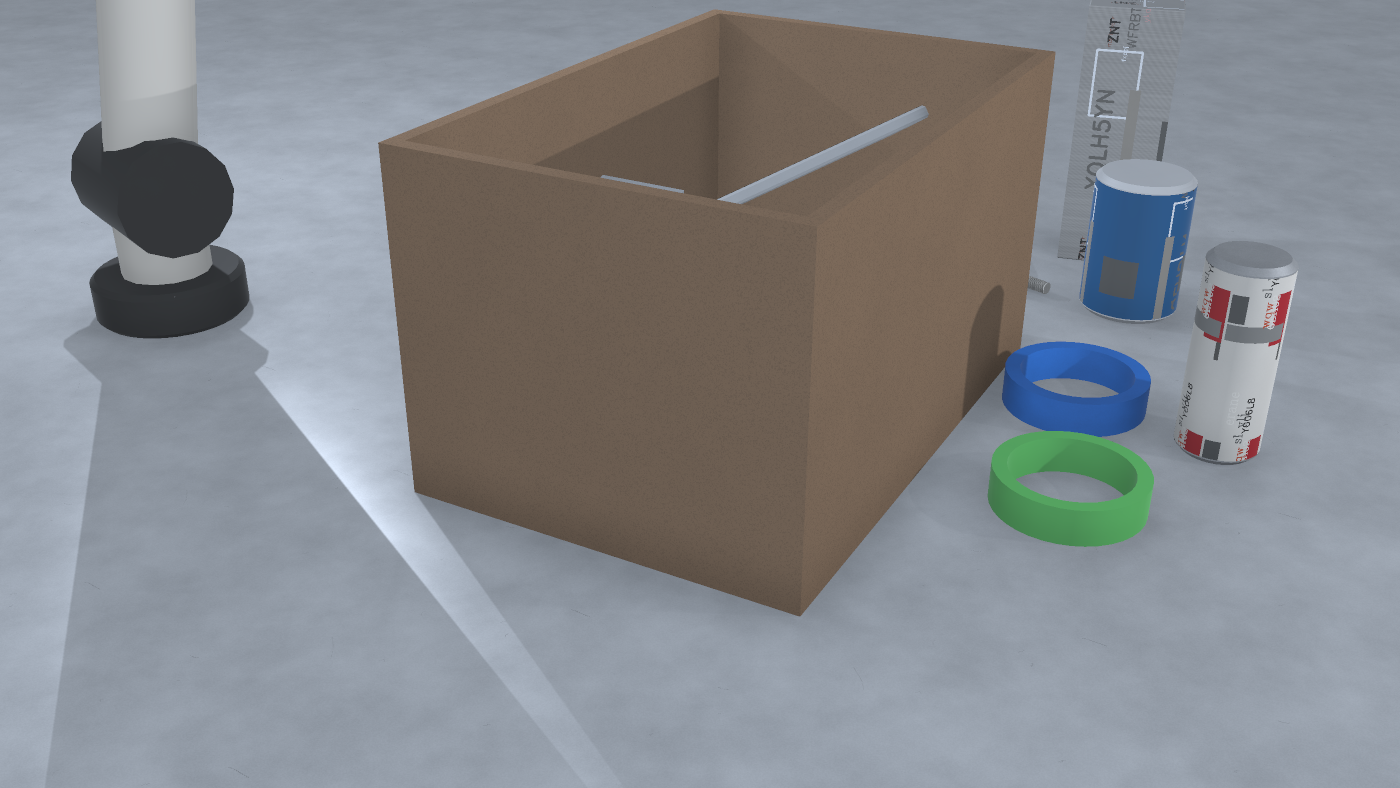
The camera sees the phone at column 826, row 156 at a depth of 33 inches.
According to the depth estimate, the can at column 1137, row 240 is 41 inches from the camera.
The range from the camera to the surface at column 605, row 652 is 29 inches.
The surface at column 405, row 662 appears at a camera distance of 28 inches.
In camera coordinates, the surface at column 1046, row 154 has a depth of 58 inches.
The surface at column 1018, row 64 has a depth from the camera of 38 inches.
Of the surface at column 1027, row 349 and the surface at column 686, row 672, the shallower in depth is the surface at column 686, row 672.
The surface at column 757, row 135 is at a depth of 42 inches.
